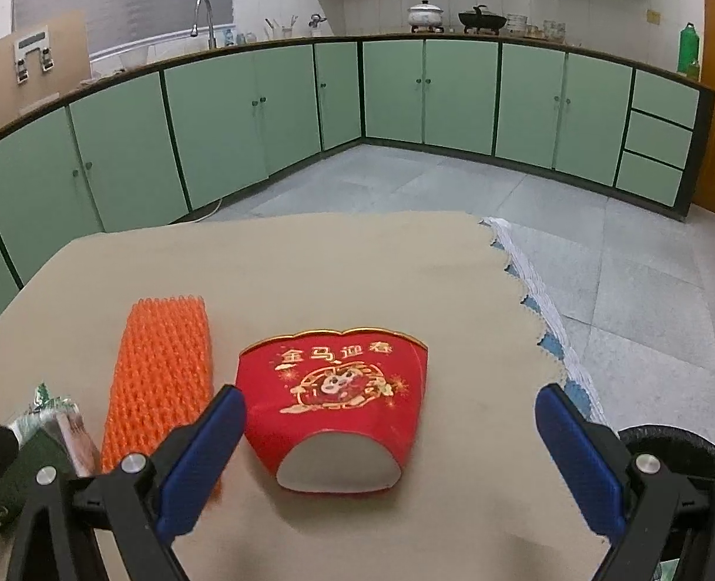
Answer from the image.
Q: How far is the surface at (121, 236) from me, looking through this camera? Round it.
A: Approx. 0.4 metres.
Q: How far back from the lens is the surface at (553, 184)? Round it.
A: Approx. 1.7 metres.
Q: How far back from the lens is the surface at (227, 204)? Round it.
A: Approx. 1.7 metres.
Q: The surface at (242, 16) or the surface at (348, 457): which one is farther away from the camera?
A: The surface at (242, 16).
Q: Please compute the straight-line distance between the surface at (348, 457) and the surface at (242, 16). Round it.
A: Approx. 2.5 metres.
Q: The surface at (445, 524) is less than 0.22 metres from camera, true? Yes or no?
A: Yes.
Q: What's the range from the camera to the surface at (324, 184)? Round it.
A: Approx. 1.8 metres.
